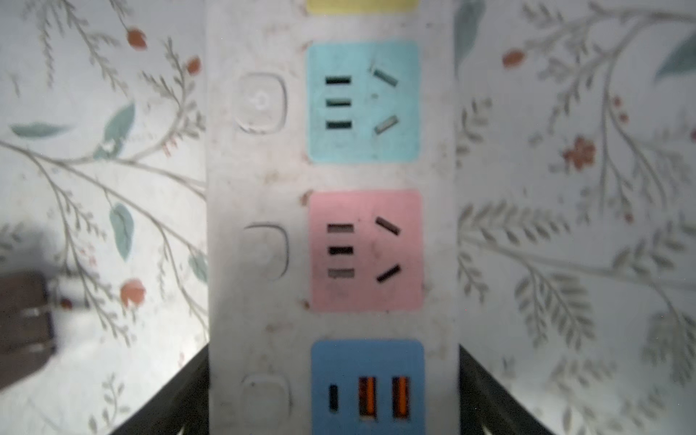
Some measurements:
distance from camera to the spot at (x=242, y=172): 7 cm.
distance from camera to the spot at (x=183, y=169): 11 cm.
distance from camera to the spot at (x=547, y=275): 10 cm.
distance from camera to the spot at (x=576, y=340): 10 cm.
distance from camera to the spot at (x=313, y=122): 7 cm.
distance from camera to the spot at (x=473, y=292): 10 cm.
